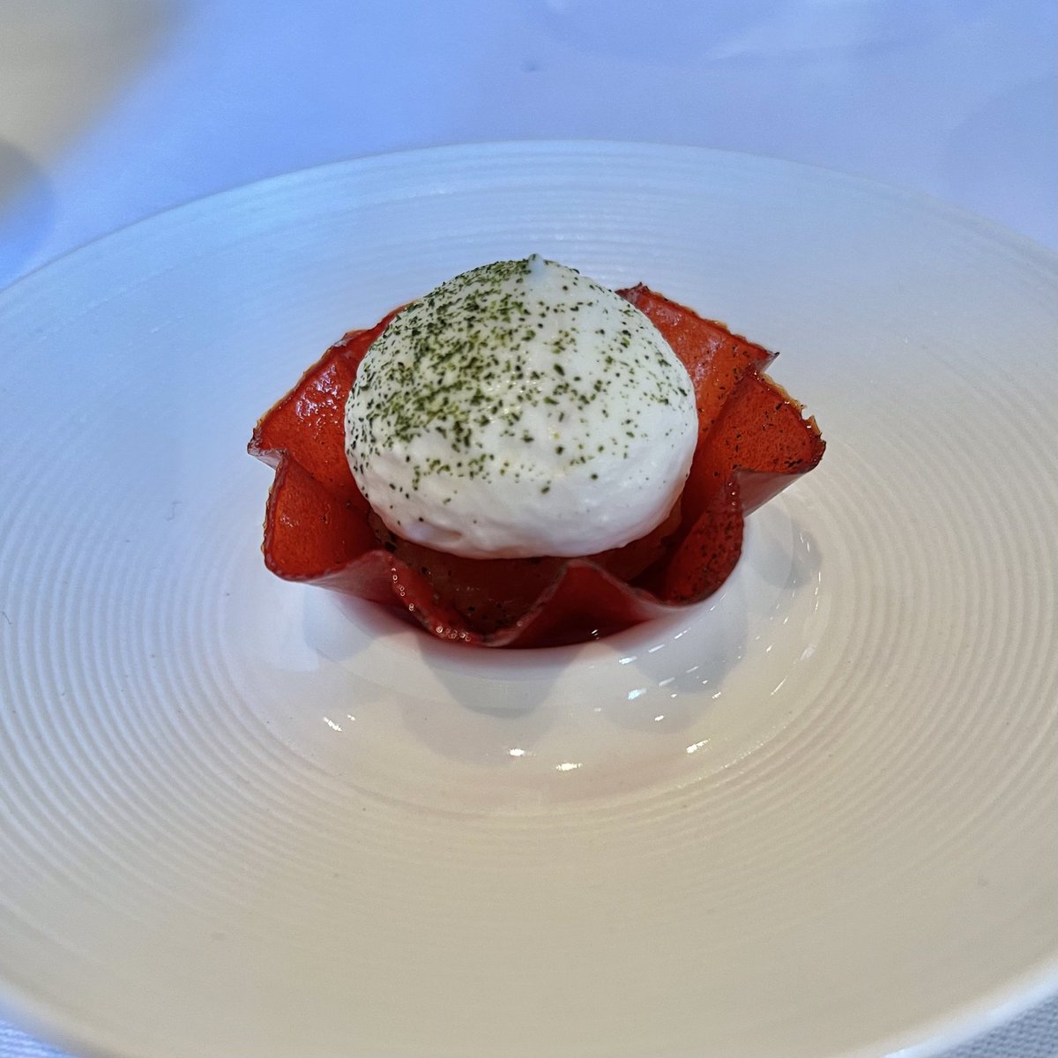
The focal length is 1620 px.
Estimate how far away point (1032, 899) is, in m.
0.18
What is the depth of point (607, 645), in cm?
22.8
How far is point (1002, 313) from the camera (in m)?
0.26
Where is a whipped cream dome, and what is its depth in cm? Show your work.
Location: (519, 418)
Edges: (345, 418), (694, 418)
Size in pixels = 694 - 345 = 349 px
Real size: about 4.9 cm
Depth = focal length * real size / size in pixels = 1620 * 4.9 / 349 = 22.7 cm
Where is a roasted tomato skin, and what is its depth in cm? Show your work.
Location: (538, 586)
Edges: (266, 540), (821, 455)
Size in pixels = sqrt((821 - 266)^2 + (540 - 455)^2) = 561 px
Real size: about 8.2 cm
Depth = focal length * real size / size in pixels = 1620 * 8.2 / 561 = 23.7 cm
